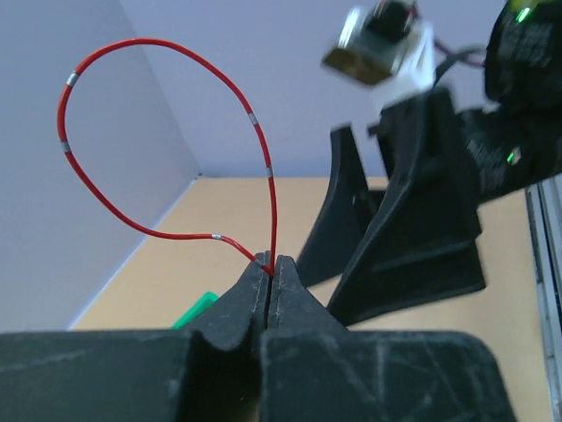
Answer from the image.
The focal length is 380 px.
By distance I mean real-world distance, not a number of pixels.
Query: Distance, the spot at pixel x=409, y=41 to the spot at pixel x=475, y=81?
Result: 48.7 cm.
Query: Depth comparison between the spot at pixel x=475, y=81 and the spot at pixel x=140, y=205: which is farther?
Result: The spot at pixel x=140, y=205.
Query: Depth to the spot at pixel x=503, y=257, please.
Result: 52.6 cm.
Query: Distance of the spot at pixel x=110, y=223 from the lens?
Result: 74.1 cm.
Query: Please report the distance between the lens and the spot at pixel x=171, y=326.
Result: 59.1 cm.
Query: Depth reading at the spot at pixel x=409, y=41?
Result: 20.3 cm.
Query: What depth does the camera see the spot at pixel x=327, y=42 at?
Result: 65.1 cm.
